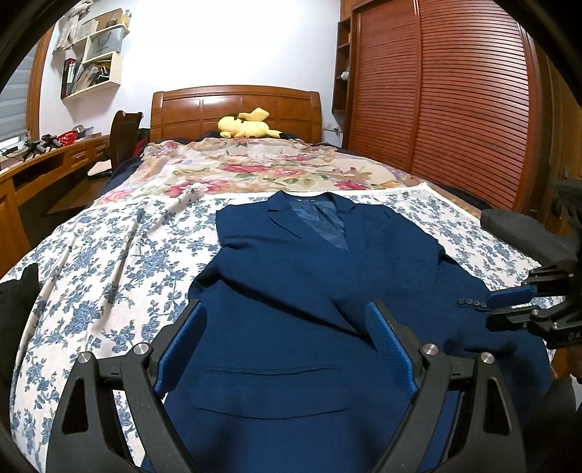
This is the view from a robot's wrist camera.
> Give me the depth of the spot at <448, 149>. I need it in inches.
About 31.6 inches.
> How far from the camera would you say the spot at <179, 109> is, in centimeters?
It's 138.8 centimeters away.
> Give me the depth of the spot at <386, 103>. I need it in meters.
Roughly 1.132 meters from the viewpoint.
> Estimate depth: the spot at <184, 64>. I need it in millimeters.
1247 millimeters.
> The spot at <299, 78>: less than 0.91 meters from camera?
No.
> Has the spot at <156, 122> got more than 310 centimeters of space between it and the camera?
No.
